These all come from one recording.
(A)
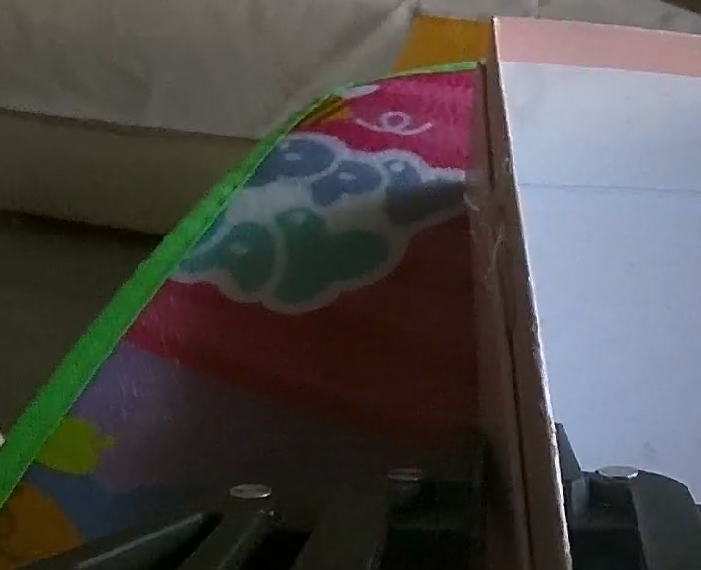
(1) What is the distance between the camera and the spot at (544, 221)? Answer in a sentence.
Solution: The spot at (544, 221) lies at roughly 0.228 m from the camera.
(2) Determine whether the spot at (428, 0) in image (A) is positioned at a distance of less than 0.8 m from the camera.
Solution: Yep.
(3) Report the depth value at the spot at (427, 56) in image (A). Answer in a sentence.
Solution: In camera coordinates, the spot at (427, 56) in image (A) has a depth of 0.342 m.
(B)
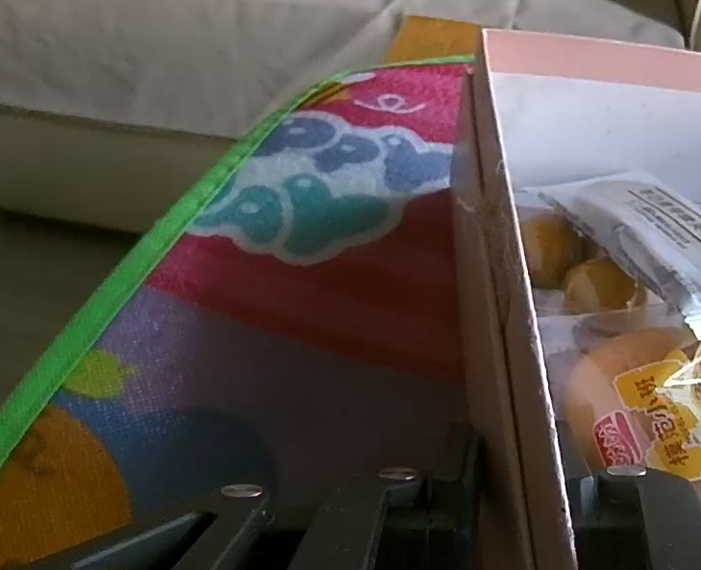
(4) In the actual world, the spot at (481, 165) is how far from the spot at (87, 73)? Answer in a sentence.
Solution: The vector from the spot at (481, 165) to the spot at (87, 73) has a length of 0.692 m.
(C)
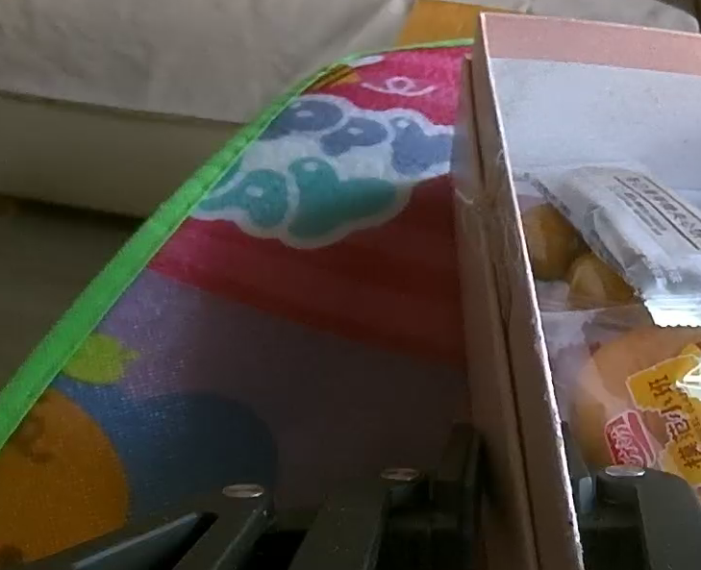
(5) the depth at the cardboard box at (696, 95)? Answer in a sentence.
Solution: In this image, the depth of the cardboard box at (696, 95) is roughly 0.222 m.
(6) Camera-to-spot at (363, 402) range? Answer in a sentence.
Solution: The spot at (363, 402) lies at roughly 0.186 m from the camera.
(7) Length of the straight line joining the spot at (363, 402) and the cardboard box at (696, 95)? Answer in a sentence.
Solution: The cardboard box at (696, 95) lies at a distance from the spot at (363, 402) of about 0.153 m.
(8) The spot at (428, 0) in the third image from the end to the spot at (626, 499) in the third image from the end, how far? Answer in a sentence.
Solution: The direct distance between the spot at (428, 0) in the third image from the end and the spot at (626, 499) in the third image from the end works out to 0.591 m.
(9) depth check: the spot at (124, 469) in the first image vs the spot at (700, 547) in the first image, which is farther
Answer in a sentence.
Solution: Of the spot at (124, 469) in the first image and the spot at (700, 547) in the first image, the one with the larger depth is the spot at (124, 469) in the first image.
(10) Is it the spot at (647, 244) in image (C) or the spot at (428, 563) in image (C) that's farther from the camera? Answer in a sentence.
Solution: Comparing how far the spot at (647, 244) in image (C) and the spot at (428, 563) in image (C) are from the camera, the farther is the spot at (647, 244) in image (C).
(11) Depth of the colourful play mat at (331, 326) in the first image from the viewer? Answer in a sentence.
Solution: The colourful play mat at (331, 326) in the first image sits 0.206 m from the camera.
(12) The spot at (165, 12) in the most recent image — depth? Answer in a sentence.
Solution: The spot at (165, 12) in the most recent image sits 0.691 m from the camera.
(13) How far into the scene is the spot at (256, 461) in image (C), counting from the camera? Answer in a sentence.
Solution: Relative to the camera, the spot at (256, 461) in image (C) sits at a depth of 0.172 m.
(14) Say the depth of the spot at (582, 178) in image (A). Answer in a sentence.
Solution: The image puts the spot at (582, 178) in image (A) at a depth of 0.234 m.
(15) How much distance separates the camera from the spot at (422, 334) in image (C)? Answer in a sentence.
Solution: Relative to the camera, the spot at (422, 334) in image (C) sits at a depth of 0.201 m.
